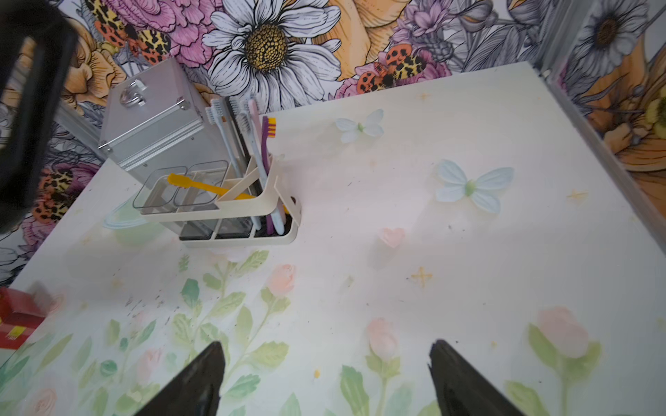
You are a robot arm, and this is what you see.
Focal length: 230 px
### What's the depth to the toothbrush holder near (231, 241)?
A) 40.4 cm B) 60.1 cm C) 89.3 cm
A

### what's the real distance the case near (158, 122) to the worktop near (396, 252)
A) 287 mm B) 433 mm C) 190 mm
B

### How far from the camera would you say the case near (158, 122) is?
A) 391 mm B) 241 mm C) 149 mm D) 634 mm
A

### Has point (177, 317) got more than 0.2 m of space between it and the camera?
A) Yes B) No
A

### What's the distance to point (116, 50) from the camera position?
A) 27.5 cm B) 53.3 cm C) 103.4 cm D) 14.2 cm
B

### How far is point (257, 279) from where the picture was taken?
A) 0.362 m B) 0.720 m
A

